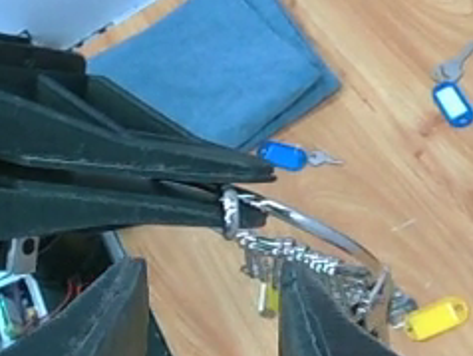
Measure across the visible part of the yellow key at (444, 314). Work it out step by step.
Real span ≈ 4.9 cm
Endpoints: (405, 331), (467, 305)
Apparent span = √((467 − 405)² + (331 − 305)²) = 67 px
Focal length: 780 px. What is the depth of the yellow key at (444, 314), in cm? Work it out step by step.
Depth = focal length × real span ÷ apparent span = 780 × 4.9 ÷ 67 = 57.0 cm
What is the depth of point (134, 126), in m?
0.245
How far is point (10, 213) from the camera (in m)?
0.203
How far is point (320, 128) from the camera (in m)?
0.688
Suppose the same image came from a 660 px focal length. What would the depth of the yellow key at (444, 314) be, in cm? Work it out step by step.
Depth = focal length × real span ÷ apparent span = 660 × 4.9 ÷ 67 = 48.3 cm
